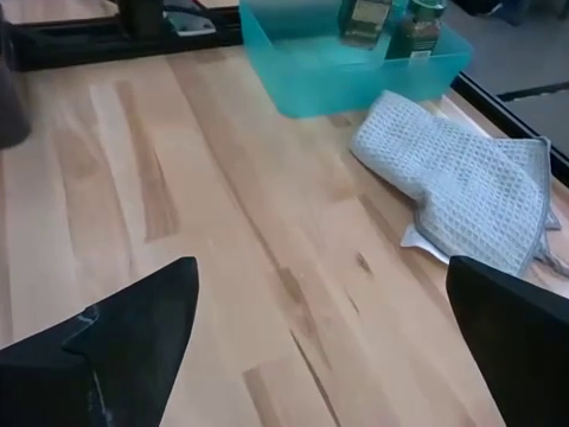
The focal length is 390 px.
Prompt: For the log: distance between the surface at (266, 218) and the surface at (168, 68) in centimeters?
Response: around 26.8cm

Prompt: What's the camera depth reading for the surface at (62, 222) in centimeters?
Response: around 32.7cm

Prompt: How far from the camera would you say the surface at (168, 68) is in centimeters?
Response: around 48.9cm

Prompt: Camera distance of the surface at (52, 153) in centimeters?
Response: around 37.6cm

